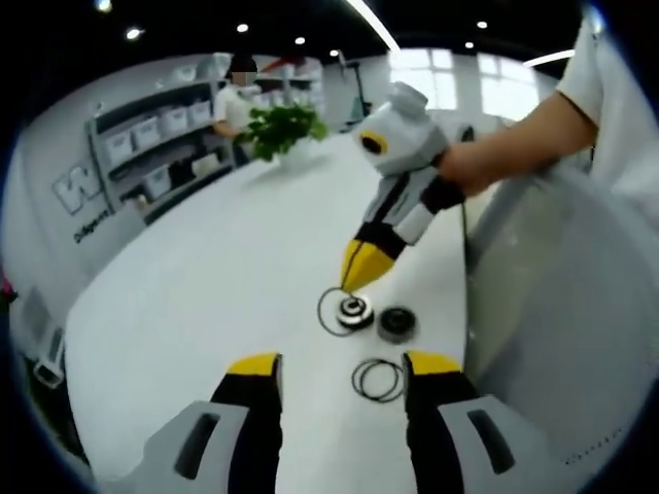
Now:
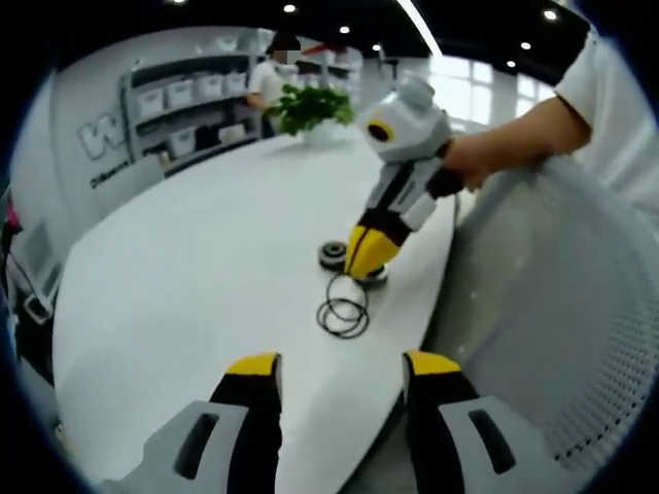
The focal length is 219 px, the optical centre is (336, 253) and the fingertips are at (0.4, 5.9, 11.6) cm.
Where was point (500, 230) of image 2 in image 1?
[515, 241]
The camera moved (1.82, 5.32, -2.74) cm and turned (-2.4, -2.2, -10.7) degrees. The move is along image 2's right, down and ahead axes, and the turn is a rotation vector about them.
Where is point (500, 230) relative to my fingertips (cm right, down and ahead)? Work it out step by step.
Same point in image 1: (515, 241)
Lens distortion: too large to triangulate
Depth by eye ≈ 23.5 cm
Right of the camera ≈ 22.3 cm
Down from the camera ≈ -3.2 cm
From the fingertips = (right, down, depth) − fingertips = (22.3, -3.2, 23.5) − (0.4, 5.9, 11.6) = (21.9, -9.1, 11.9) cm
Is that point where the fingertips would close? no
